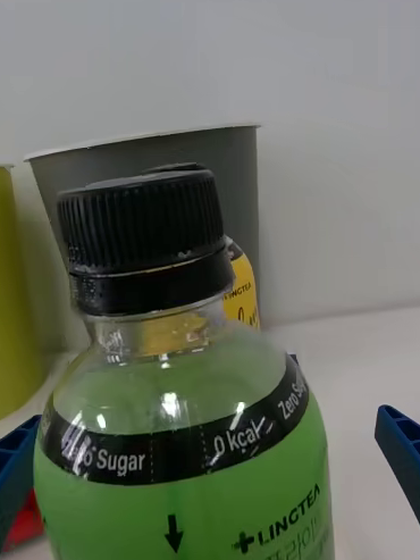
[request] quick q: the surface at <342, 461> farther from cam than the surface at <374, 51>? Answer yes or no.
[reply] No.
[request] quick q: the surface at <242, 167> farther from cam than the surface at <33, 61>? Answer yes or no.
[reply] No.
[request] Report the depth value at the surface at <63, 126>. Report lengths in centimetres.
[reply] Roughly 45.7 cm.
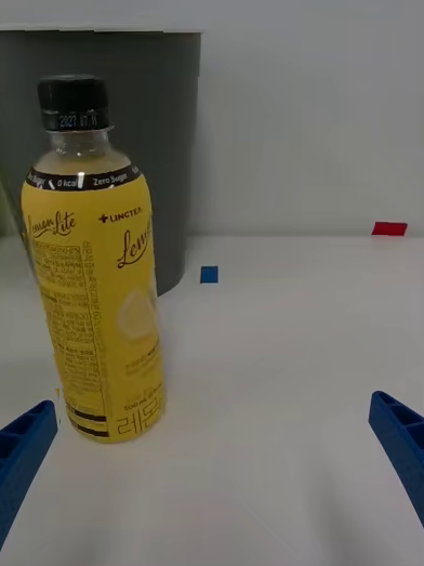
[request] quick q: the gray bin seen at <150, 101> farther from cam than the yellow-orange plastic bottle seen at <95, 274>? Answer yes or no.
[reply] Yes.
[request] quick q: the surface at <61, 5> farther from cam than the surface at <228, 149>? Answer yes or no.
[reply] No.
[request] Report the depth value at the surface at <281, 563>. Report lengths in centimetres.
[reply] Roughly 20.7 cm.
